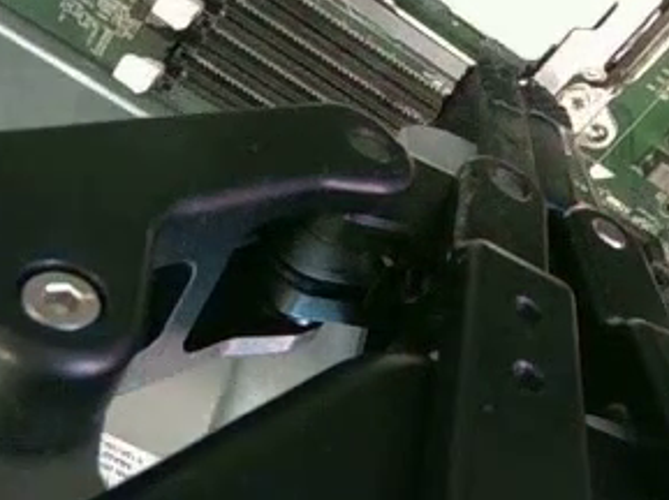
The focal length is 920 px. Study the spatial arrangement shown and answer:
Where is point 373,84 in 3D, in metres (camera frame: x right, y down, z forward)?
(0.010, -0.043, 0.235)

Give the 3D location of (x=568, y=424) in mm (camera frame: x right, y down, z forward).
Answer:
(20, 15, 78)

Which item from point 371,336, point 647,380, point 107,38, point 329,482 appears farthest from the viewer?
point 107,38

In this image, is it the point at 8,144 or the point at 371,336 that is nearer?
the point at 8,144

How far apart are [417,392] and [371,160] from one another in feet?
0.111

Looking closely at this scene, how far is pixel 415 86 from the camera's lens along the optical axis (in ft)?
0.764

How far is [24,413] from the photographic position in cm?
7.0

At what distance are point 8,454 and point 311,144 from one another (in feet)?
0.156

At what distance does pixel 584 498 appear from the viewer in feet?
0.234

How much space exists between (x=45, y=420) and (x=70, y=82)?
180 millimetres

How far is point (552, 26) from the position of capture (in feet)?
0.700

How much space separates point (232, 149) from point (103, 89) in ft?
0.506

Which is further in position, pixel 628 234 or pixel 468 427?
pixel 628 234

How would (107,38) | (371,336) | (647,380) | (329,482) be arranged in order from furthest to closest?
(107,38) → (371,336) → (647,380) → (329,482)

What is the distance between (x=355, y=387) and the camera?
0.082 m

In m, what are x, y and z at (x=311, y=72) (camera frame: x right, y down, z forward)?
(-0.006, -0.045, 0.234)

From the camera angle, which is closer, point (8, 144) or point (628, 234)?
point (8, 144)

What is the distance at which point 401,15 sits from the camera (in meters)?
0.218

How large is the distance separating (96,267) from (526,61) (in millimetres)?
166

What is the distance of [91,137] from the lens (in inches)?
3.53

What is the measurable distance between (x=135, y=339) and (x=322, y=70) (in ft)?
0.551

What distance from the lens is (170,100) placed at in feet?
0.804

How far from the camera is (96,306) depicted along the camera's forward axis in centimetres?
7.4
